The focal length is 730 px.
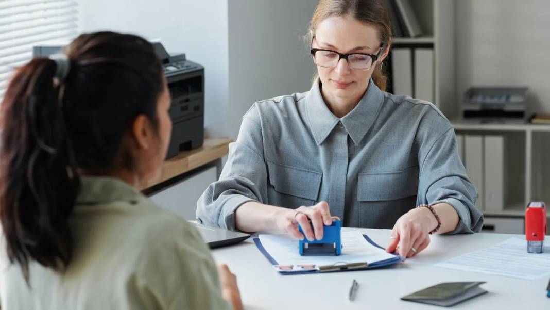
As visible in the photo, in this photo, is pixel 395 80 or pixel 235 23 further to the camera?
pixel 395 80

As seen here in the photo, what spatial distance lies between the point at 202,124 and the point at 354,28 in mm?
1119

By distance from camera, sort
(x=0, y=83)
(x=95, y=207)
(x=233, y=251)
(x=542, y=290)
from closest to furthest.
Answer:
(x=95, y=207) → (x=542, y=290) → (x=233, y=251) → (x=0, y=83)

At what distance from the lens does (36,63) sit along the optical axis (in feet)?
2.89

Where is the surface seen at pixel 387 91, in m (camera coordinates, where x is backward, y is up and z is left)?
(-3.25, 0.29, -0.50)

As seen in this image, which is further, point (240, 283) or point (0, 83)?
point (0, 83)

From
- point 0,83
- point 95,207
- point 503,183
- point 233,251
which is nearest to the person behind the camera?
point 95,207

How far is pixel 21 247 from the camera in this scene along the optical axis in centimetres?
87

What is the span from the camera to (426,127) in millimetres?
1938

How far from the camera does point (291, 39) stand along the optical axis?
135 inches

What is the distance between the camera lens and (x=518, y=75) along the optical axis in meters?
3.70

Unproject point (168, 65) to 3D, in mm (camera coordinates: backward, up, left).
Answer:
(-2715, 335, 399)

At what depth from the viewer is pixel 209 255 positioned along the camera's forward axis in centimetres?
93

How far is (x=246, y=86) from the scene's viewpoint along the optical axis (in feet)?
10.2

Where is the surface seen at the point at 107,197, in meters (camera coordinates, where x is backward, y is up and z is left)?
(-0.89, -0.05, 0.21)

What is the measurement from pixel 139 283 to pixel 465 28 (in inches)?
127

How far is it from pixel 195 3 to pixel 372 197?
1.37 m

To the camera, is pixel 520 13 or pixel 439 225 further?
pixel 520 13

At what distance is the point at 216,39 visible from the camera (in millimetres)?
2941

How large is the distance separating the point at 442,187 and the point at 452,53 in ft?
6.89

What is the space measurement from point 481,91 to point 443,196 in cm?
206

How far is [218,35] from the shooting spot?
115 inches

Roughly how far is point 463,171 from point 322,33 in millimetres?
510
